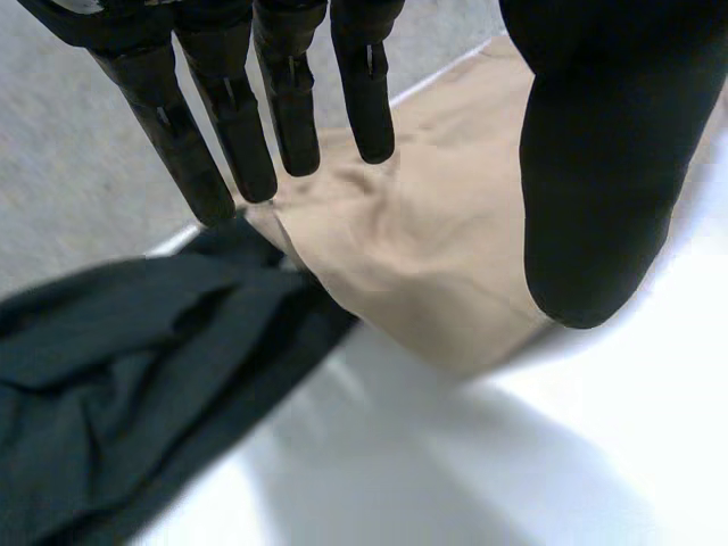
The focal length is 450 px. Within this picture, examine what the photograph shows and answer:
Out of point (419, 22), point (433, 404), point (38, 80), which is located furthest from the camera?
point (419, 22)

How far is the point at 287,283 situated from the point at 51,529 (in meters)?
0.161

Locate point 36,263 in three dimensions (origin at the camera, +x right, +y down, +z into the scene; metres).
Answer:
(-0.412, -0.017, 0.555)

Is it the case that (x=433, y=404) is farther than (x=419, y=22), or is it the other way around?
(x=419, y=22)

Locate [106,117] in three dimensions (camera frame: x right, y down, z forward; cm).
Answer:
(-32.0, -19.7, 54.7)

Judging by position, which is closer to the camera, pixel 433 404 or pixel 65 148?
pixel 433 404

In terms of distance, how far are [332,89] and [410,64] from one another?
153 millimetres

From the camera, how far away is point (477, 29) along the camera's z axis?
2.591 ft

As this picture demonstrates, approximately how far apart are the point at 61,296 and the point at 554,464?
0.329 metres

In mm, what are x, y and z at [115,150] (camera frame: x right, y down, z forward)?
(-318, -161, 564)

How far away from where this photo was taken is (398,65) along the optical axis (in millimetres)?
732

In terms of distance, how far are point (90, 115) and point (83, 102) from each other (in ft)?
0.049

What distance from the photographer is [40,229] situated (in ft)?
1.794

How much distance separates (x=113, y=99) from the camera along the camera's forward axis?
54.5cm

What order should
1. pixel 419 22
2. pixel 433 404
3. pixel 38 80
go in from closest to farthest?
pixel 433 404 → pixel 38 80 → pixel 419 22

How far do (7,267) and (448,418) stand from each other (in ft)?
1.964

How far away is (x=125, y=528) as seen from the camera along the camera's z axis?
0.604ft

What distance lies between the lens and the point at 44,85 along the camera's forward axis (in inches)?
19.81

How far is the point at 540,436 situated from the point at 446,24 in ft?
2.527

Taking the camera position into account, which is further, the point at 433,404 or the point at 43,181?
the point at 43,181

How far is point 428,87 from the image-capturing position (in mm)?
716

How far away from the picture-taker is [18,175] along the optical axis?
1.699 ft

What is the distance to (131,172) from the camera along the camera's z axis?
0.582 meters
